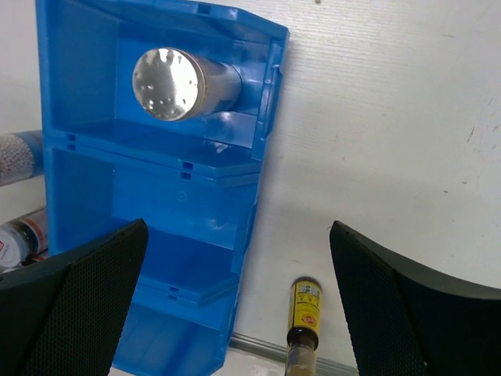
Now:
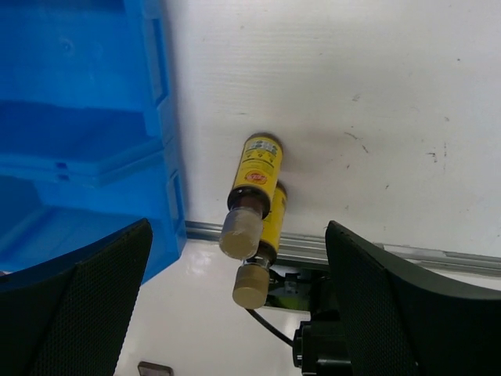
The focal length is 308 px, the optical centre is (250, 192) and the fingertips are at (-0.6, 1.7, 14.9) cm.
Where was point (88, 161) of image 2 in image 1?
[192, 289]
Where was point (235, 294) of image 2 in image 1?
out of view
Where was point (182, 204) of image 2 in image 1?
[234, 319]
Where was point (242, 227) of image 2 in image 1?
[305, 362]
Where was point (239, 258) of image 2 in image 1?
out of view
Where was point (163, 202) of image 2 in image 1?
[226, 319]
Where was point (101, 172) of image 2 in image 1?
[201, 299]
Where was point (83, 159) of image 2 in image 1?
[190, 287]
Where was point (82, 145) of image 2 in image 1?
[186, 273]
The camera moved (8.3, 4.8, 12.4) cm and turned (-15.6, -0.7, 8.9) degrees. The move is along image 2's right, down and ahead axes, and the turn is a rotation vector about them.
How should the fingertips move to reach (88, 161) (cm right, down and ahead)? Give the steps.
Match in image 1: (192, 289)
Lens distortion: small
Corrected for the turn = (192, 289) rotated by (15.6, 0.7, -8.9) degrees = (207, 209)
Disparity in x = 207 - 88 = 119 px
Pixels from centre = 207 - 250 = -43 px
Depth = (focal length * move right - pixels from centre * move ahead) / disparity = (308 * 8.3 - (-43) * 12.4) / 119 = (2556.4 - (-533.2)) / 119 = 3089.6 / 119 = 26.0 cm
Right of the camera = (x - centre x) * depth / focal length = (88 - 250) * 26.0 / 308 = -13.7 cm
Down from the camera = (y - centre y) * depth / focal length = (161 - 192) * 26.0 / 308 = -2.6 cm
Offset = (right, down, depth) - fingertips = (-13.7, -2.6, 26.0) - (-0.6, 1.7, 14.9) = (-13.1, -4.3, 11.1) cm
Would the fingertips close on that exact spot? no
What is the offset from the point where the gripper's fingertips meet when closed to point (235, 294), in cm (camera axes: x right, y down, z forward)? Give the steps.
Match in image 1: out of view, so can't triangulate
Estimated depth ≈ 24.7 cm
Right of the camera = (x - centre x) * depth / focal length = (235 - 250) * 24.7 / 308 = -1.2 cm
Down from the camera = (y - centre y) * depth / focal length = (294 - 192) * 24.7 / 308 = 8.2 cm
Offset = (right, down, depth) - fingertips = (-1.2, 8.2, 24.7) - (-0.6, 1.7, 14.9) = (-0.6, 6.5, 9.8) cm
Would the fingertips close on that exact spot? no
